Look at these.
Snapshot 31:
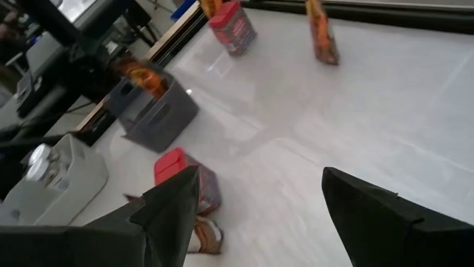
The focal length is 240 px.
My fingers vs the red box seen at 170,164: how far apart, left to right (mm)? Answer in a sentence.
With respect to the gripper tips, the lateral displacement of the red box seen at 170,164 is 97mm left.
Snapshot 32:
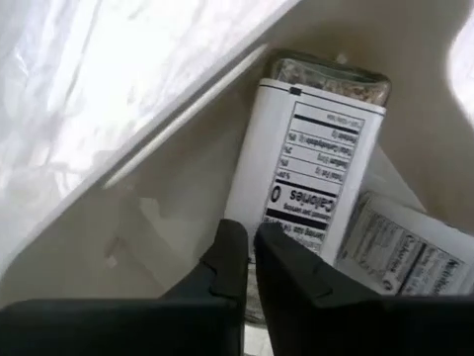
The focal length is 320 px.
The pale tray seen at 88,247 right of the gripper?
No
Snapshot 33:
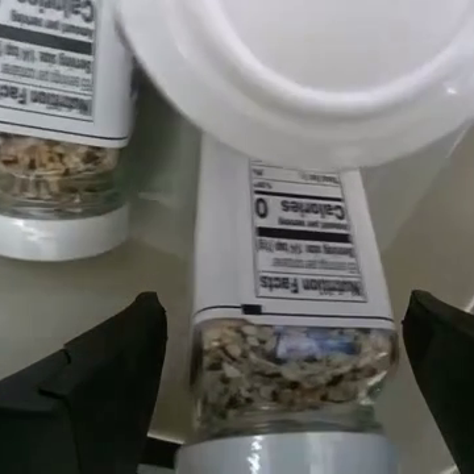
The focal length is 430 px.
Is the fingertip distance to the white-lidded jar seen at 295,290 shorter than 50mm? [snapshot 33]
Yes
